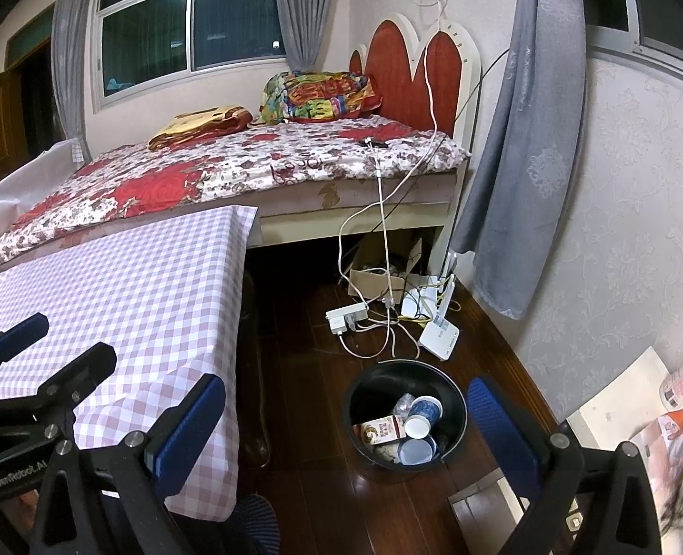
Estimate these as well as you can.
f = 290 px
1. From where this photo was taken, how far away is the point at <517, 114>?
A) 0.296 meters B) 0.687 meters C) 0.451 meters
C) 0.451 meters
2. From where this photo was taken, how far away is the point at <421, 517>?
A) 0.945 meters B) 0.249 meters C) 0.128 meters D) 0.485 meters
D) 0.485 meters
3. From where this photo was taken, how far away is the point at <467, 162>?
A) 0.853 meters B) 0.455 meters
A) 0.853 meters
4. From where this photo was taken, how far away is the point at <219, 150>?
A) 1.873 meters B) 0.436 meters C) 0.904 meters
C) 0.904 meters
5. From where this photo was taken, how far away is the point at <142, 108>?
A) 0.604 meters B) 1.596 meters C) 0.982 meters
B) 1.596 meters
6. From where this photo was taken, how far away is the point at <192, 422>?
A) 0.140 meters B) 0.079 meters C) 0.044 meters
B) 0.079 meters
